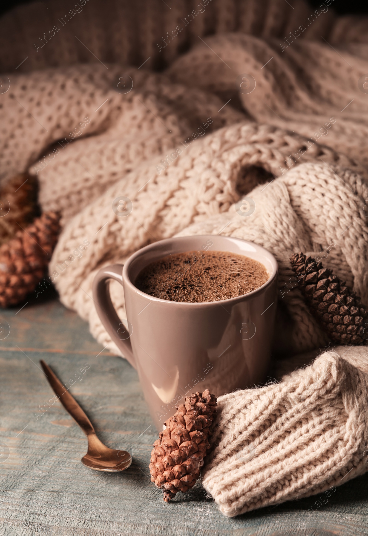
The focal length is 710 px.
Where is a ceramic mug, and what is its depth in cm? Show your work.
Pixel: (189, 328)
Endpoints: (101, 320), (271, 334)
Size in pixels = √((271 - 101)² + (334 - 320)²) = 171 px
Real size ≈ 9.5 cm
Distance from the camera = focal length · real size / size in pixels = 710 · 9.5 / 171 = 39.4 cm
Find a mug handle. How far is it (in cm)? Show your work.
Pixel: (110, 309)
Endpoints: (101, 268), (135, 368)
Size in pixels = √((135 - 101)² + (368 - 268)²) = 106 px
Real size ≈ 6.5 cm
Distance from the camera = focal length · real size / size in pixels = 710 · 6.5 / 106 = 43.5 cm
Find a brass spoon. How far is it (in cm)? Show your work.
Pixel: (95, 446)
Endpoints: (39, 361), (116, 470)
Size in pixels = √((116 - 39)² + (470 - 361)²) = 133 px
Real size ≈ 7.7 cm
Distance from the camera = focal length · real size / size in pixels = 710 · 7.7 / 133 = 41.1 cm
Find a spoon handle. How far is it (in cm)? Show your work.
Pixel: (68, 401)
Endpoints: (40, 361), (91, 433)
Size in pixels = √((91 - 40)² + (433 - 361)²) = 88 px
Real size ≈ 5.6 cm
Distance from the camera = focal length · real size / size in pixels = 710 · 5.6 / 88 = 45.2 cm
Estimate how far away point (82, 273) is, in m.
0.54
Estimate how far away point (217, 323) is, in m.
0.38
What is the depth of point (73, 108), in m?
0.58
